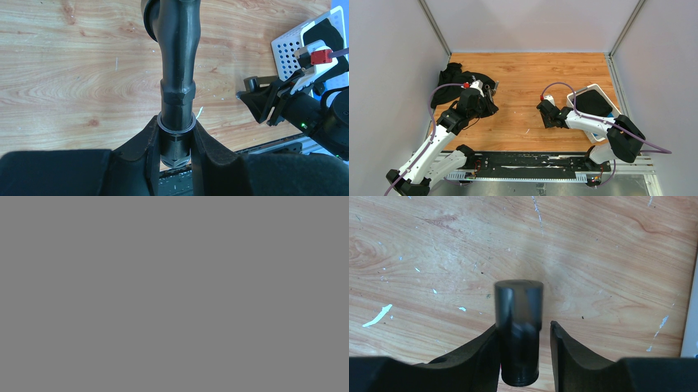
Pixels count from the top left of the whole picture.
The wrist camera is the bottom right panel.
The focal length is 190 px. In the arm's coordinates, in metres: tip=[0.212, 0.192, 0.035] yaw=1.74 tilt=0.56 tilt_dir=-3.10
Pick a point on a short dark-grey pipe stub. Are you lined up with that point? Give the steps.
Short dark-grey pipe stub: pixel (518, 311)
Going straight down, the gripper lands at: (527, 326)
Gap right in the picture ≈ -0.006 m
Gap up in the picture ≈ 0.025 m
Picture right, in the arm's axes = (cos(yaw), sin(yaw)) = (cos(1.74), sin(1.74)) = (-0.168, 0.986)
Picture up, in the arm's axes = (-sin(yaw), cos(yaw)) = (-0.986, -0.168)
Move = gap right * picture right + gap up * picture up = -0.006 * (-0.168, 0.986) + 0.025 * (-0.986, -0.168) = (-0.024, -0.010) m
Target = tip + move = (0.212, 0.192) + (-0.024, -0.010) = (0.188, 0.182) m
Length of the move = sqrt((-0.024)^2 + (-0.010)^2) = 0.026 m
Lined up (within 0.02 m)? 0.026 >= 0.02, so no
